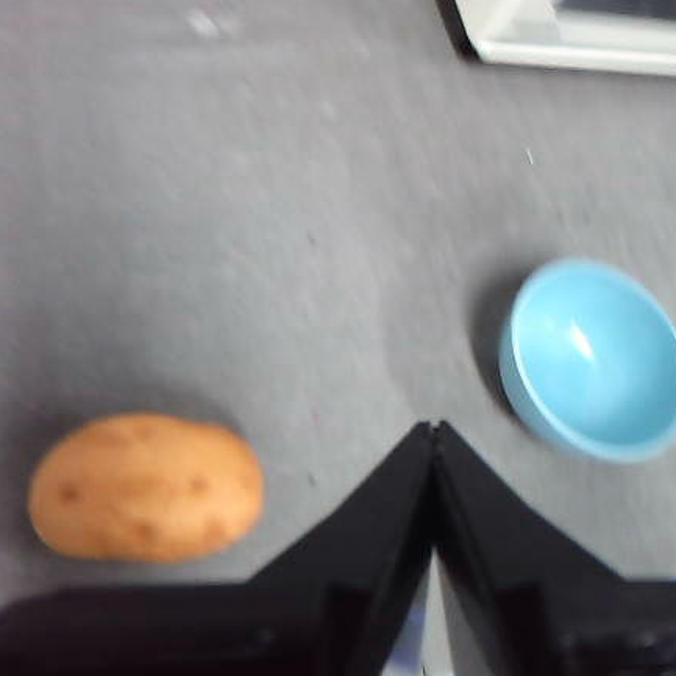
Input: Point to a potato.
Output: (144, 486)
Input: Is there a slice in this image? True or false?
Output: false
